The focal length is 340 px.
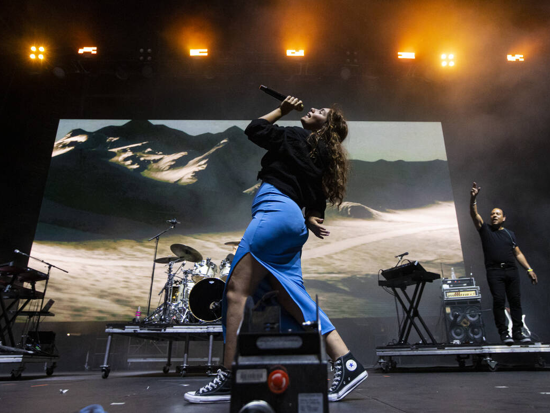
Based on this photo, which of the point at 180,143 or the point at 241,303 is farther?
the point at 180,143

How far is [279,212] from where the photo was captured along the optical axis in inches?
43.3

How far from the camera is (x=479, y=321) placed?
4119mm

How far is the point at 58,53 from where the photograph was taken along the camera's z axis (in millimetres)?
5351

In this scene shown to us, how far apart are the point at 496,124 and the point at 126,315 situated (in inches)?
250

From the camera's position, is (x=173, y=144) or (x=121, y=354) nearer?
(x=121, y=354)

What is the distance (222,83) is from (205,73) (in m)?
0.42

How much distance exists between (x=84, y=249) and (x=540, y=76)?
742 centimetres

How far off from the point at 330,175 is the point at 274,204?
400mm

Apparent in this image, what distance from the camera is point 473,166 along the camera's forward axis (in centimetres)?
543

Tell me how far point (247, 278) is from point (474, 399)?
2.79ft

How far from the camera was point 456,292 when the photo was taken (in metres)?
4.28

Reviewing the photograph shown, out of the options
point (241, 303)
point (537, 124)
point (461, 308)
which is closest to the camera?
point (241, 303)

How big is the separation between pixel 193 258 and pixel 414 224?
3.36 metres

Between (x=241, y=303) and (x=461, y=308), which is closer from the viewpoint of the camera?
(x=241, y=303)

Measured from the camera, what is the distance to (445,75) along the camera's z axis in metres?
5.60

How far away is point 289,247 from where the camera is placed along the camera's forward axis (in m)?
1.13

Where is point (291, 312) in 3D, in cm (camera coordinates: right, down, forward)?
(6, 36, 113)

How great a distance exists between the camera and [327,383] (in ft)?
1.50

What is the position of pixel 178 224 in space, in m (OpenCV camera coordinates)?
(-1.45, 0.27, 5.07)

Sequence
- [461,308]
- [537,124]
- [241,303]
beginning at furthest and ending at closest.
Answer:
1. [537,124]
2. [461,308]
3. [241,303]

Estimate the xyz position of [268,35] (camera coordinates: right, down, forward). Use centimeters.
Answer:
(-10, -272, 537)

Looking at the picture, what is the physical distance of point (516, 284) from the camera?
292 cm
